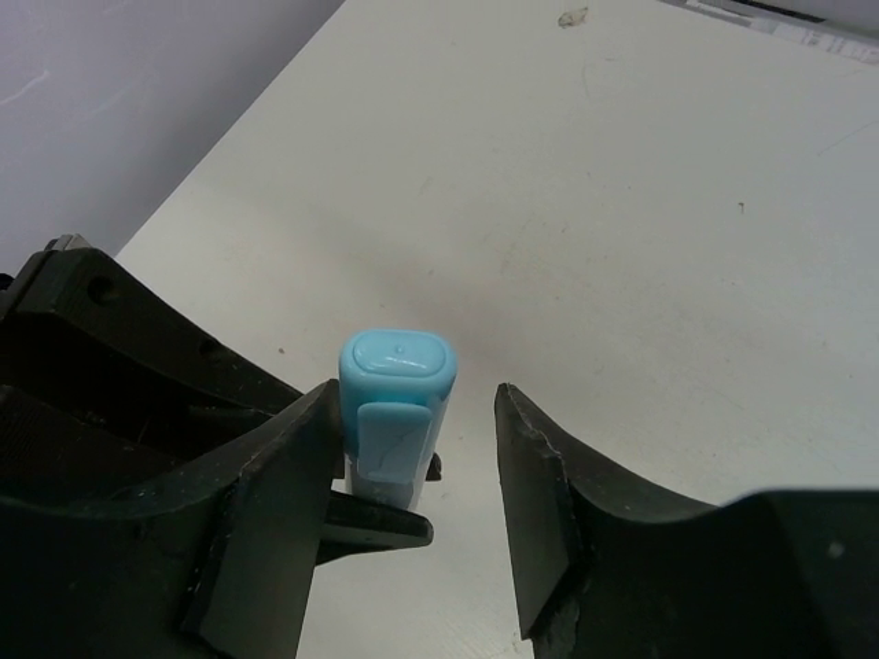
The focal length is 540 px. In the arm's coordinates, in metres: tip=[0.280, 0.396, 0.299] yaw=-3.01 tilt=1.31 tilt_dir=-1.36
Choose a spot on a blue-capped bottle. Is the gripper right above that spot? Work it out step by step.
Blue-capped bottle: pixel (398, 374)
Spot straight below the gripper: (417, 397)
Error right in the picture: about 0.009 m, after correcting for the viewing angle (in raw pixels, the point is left of the landing spot)
Error up in the picture: about -0.007 m, after correcting for the viewing angle (in raw pixels, the point is above the landing spot)
Picture right, in the arm's axes = (cos(yaw), sin(yaw)) = (cos(-3.01), sin(-3.01)) = (-0.991, -0.131)
Picture up, in the arm's axes = (-sin(yaw), cos(yaw)) = (0.131, -0.991)
Move = error right * picture right + error up * picture up = 0.009 * (-0.991, -0.131) + (-0.007) * (0.131, -0.991) = (-0.010, 0.006) m
Target = tip + move = (0.280, 0.396) + (-0.010, 0.006) = (0.270, 0.402) m
Length of the move = sqrt((-0.010)^2 + 0.006^2) = 0.012 m
Lined up (within 0.02 m)? 0.012 < 0.02, so yes
